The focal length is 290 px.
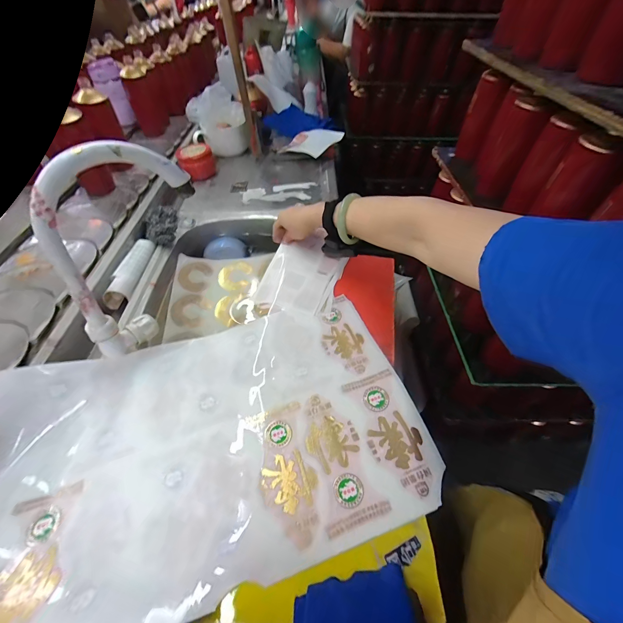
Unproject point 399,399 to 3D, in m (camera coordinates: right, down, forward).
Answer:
(0.119, 0.119, 0.388)

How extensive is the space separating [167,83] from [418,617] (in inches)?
59.50

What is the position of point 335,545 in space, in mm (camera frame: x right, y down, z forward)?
(25, 246, 301)

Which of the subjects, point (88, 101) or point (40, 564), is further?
point (88, 101)

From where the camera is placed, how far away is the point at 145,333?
44.1cm

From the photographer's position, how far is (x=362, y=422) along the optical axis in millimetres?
375

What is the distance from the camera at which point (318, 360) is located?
1.436 ft

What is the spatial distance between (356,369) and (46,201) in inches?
16.24

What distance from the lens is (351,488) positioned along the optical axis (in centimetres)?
33.1

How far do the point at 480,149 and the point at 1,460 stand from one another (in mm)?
1093

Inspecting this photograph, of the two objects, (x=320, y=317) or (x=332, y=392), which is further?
(x=320, y=317)

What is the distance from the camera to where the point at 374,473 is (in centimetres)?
33.8

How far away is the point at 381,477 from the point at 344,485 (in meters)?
0.04

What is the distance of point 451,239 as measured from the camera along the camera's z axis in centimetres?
29.5

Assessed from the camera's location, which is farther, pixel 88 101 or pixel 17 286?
pixel 88 101

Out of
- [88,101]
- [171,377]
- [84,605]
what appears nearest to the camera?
[84,605]

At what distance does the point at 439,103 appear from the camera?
1.47 m

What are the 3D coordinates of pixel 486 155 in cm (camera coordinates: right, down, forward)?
(45.9, -40.9, 75.0)

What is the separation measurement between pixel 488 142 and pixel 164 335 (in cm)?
88.7

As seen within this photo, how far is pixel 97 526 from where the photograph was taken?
12.77 inches

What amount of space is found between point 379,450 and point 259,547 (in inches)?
6.60

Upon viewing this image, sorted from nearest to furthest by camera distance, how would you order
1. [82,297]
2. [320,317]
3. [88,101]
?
[82,297]
[320,317]
[88,101]

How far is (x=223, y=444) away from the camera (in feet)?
1.21
